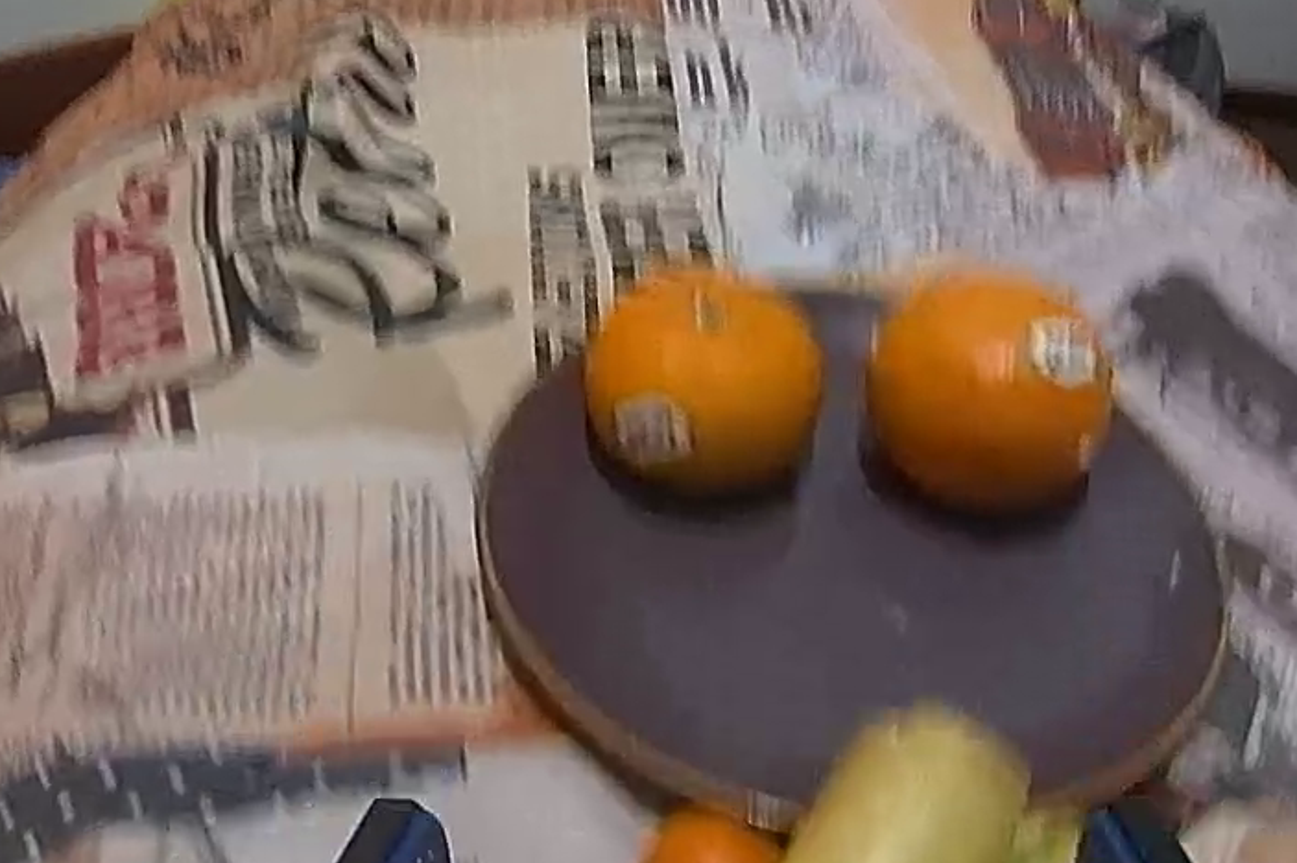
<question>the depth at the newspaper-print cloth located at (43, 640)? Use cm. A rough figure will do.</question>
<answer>24 cm.</answer>
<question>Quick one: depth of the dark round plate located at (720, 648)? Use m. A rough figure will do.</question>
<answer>0.27 m.</answer>
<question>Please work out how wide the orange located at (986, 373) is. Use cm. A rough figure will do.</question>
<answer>6 cm.</answer>
